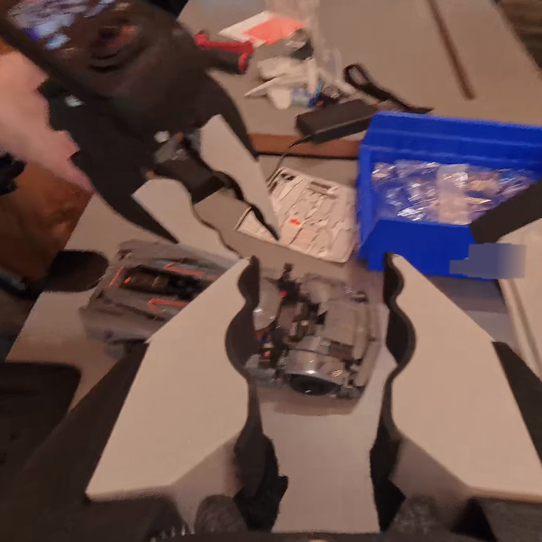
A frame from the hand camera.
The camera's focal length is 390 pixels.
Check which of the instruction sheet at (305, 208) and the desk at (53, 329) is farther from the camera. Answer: I think the instruction sheet.
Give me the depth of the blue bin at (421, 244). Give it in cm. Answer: 42.8 centimetres, roughly.
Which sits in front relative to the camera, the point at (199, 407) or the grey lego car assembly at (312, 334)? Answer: The point at (199, 407) sits closer.
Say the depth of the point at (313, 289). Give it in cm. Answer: That's 41.3 centimetres.
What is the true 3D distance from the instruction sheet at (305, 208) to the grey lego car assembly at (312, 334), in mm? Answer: ~240 millimetres
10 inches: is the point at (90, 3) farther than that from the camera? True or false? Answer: False.
